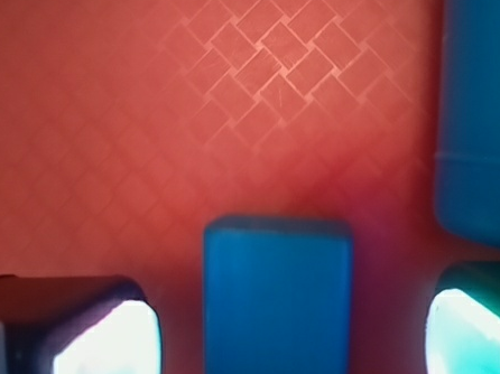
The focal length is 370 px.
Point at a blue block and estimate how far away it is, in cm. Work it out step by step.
Pixel: (277, 273)
Edge pixels: (204, 323), (348, 323)
Size in pixels = 348 - 204 = 144 px
True size ≈ 2.7 cm
Distance = focal length × true size / size in pixels = 370 × 2.7 / 144 = 6.9 cm
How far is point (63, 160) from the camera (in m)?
0.099
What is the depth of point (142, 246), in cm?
9.8
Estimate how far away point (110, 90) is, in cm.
9.6
